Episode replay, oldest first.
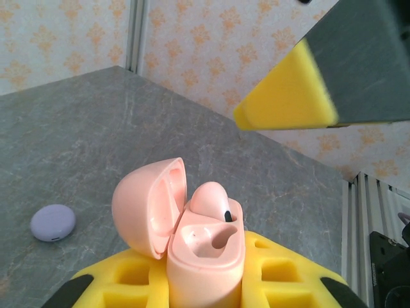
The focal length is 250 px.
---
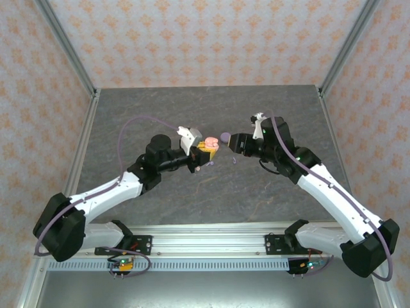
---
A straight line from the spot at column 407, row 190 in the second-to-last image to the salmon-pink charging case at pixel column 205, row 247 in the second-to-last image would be 73.9cm long.
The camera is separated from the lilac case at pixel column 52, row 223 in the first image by 30.8cm.
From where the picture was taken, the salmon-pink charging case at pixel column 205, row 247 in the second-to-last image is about 7.3cm away.
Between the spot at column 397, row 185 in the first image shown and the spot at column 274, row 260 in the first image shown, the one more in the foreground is the spot at column 274, row 260 in the first image shown.
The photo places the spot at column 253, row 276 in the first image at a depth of 6.1cm.
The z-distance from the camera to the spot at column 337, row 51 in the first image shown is 9.3cm.
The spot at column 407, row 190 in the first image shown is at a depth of 61.2cm.
